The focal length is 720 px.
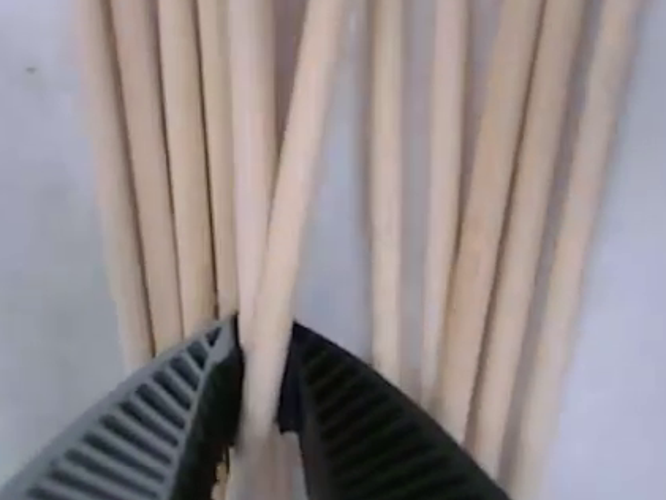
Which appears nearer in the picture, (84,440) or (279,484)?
(84,440)

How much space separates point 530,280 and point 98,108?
0.245 feet

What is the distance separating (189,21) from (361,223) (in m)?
0.043

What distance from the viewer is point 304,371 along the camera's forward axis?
0.119 m

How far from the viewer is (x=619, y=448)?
5.33 inches

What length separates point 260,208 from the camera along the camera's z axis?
11.4 cm

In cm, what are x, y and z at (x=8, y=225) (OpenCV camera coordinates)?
(-5.6, -0.4, 12.0)

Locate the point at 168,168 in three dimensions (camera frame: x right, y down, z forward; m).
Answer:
(-0.028, -0.014, 0.119)

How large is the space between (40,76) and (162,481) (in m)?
0.065

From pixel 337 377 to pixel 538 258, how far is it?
0.038m

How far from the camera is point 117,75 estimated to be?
4.36 inches

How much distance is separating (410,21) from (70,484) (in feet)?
0.265

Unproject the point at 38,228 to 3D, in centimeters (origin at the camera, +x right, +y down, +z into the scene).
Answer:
(-5.1, -0.4, 12.1)

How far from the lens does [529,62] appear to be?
0.107 m

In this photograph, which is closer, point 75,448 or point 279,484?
point 75,448

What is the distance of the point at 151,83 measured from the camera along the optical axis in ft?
0.362

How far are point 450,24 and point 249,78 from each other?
31mm

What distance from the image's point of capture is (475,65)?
0.370 ft

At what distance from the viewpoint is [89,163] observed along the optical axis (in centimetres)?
11.7

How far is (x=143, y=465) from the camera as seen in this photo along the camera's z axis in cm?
9.3
